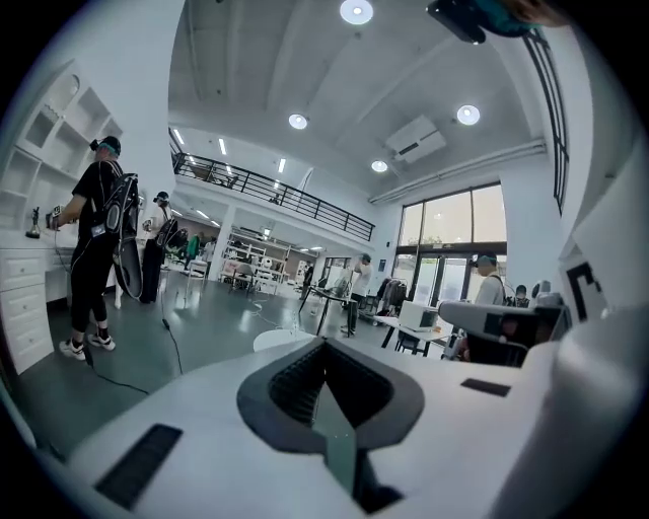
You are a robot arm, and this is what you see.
Operator: the depth at the spot at pixel [438, 260]? Measure in meters.
Robot: 3.94
Operator: What distance separates the spot at pixel [367, 186] from the camera? Measure in meters.
Robot: 6.13
Operator: Find which of the spot at pixel [287, 212] and the spot at pixel [232, 301] lies farther from the camera.
Robot: spot at pixel [287, 212]
Operator: the camera and the spot at pixel [216, 278] more than 2m apart? Reply YES or NO.
Robot: YES
Operator: From the camera, how far is the spot at pixel [367, 137]? Measure in meters.
Robot: 4.39
Operator: is the camera less than 2.8m away from the spot at pixel [398, 189]
Reply YES or NO.
Robot: NO
